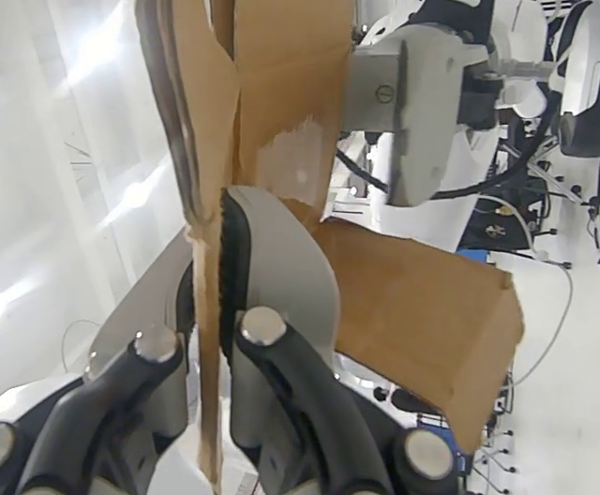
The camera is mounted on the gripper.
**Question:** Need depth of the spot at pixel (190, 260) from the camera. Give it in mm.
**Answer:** ~106 millimetres

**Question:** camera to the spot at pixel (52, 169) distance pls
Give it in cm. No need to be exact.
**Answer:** ~455 centimetres

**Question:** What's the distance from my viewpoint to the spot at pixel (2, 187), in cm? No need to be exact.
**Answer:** ~405 centimetres

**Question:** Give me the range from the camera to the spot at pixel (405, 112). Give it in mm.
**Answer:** ~213 millimetres

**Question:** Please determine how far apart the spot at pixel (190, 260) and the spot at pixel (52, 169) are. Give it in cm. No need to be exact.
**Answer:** ~525 centimetres

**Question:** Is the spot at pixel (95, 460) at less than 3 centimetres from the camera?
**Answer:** No

